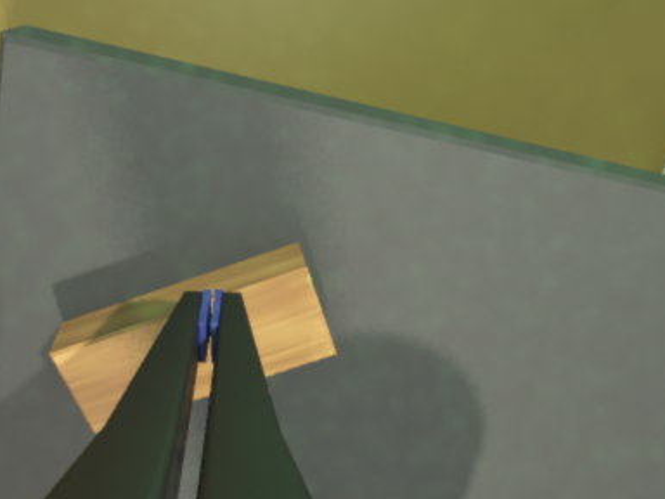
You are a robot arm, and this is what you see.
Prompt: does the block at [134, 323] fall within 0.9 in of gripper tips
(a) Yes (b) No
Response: (b)

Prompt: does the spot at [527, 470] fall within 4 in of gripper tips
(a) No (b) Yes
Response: (a)

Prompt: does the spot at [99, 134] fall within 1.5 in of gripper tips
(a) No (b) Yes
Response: (a)

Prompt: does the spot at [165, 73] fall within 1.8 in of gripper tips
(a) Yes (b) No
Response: (b)

